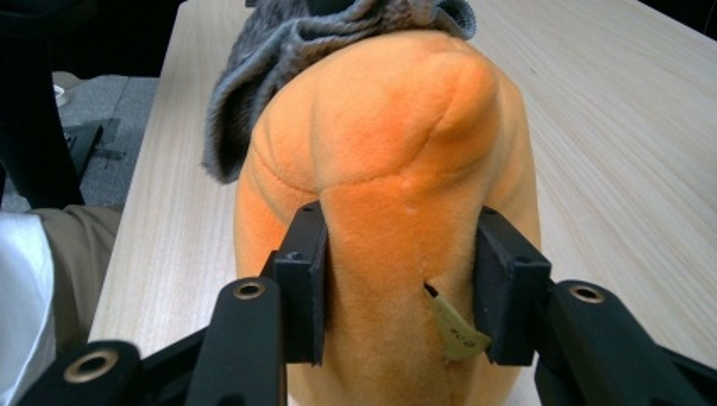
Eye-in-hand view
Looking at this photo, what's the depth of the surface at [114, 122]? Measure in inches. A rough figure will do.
approximately 53 inches
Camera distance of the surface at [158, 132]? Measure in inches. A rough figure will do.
approximately 11 inches
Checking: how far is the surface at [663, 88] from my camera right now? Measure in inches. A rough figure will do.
approximately 14 inches
